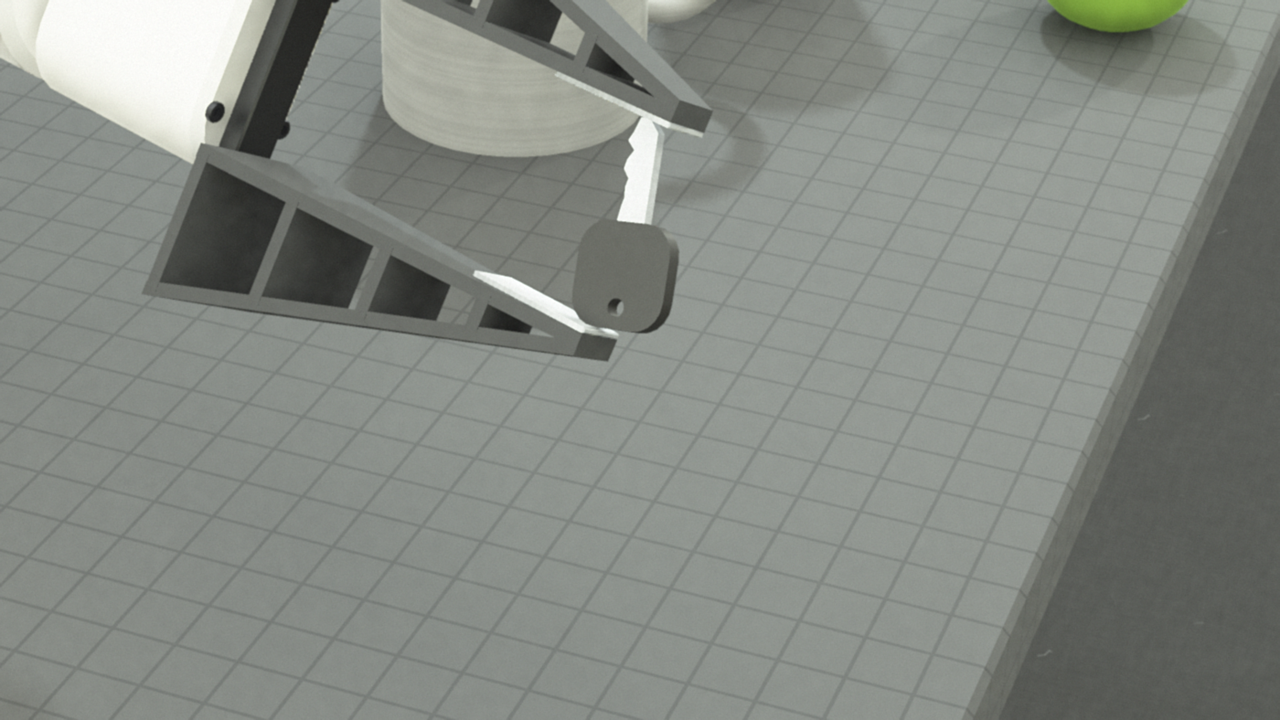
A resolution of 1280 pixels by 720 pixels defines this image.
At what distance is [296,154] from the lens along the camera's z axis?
2.859 feet

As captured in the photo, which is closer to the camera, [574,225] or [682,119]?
[682,119]

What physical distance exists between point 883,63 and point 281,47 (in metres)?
0.35

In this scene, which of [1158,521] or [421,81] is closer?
[421,81]

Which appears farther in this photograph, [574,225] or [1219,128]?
[1219,128]

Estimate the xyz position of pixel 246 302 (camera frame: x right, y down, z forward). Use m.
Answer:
(-0.086, -0.013, 0.612)

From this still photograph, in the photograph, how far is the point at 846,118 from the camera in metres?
0.90

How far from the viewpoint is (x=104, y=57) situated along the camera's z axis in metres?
0.64

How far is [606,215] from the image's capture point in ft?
2.77

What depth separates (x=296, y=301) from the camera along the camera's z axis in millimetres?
607

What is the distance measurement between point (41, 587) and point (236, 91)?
136 mm

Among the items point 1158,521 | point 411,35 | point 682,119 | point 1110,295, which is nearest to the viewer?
point 682,119

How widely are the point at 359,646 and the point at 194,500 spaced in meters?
0.07

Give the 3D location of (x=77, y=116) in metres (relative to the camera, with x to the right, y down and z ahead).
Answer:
(-0.179, -0.077, 0.889)

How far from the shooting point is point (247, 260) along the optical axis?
643mm

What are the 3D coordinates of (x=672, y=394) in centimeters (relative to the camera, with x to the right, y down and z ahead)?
(0.9, 0.9, 76.0)

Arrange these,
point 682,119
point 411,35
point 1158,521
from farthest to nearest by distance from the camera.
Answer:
point 1158,521 → point 411,35 → point 682,119

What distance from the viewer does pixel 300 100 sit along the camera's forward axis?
90.3cm

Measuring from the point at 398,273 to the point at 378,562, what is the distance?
114 mm

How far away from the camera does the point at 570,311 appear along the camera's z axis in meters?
0.59

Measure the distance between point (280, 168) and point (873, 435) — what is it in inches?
7.65

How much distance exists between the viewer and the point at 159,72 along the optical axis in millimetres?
632

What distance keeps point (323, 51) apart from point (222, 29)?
31.2 cm
